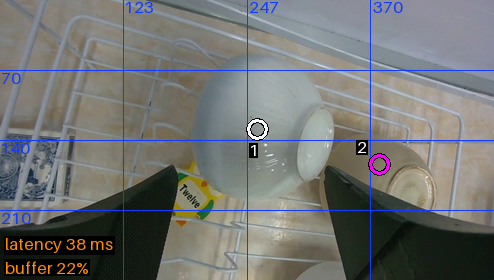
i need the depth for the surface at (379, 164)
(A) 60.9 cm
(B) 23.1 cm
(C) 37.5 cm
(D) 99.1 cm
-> B
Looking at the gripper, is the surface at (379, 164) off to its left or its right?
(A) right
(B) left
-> A
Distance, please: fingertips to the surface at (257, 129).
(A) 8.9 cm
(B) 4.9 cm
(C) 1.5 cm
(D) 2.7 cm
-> D
